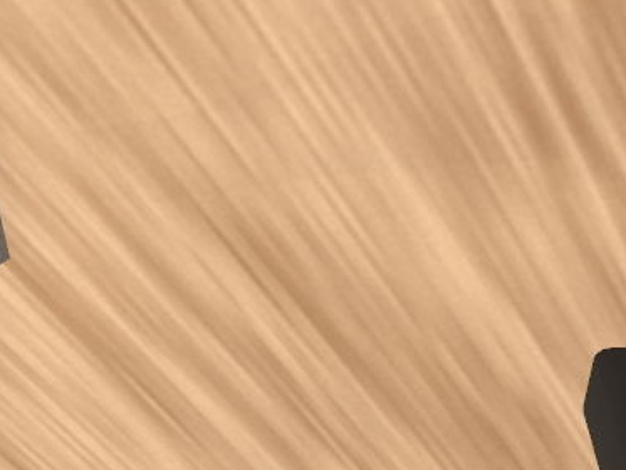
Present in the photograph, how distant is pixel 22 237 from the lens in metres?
0.11

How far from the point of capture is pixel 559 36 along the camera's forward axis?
92 mm

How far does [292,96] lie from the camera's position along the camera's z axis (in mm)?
98

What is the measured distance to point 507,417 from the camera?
0.12 metres

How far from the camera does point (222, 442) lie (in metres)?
0.13

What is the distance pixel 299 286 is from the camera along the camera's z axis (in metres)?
0.11

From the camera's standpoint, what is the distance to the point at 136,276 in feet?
0.37

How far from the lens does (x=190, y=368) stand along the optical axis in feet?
0.40
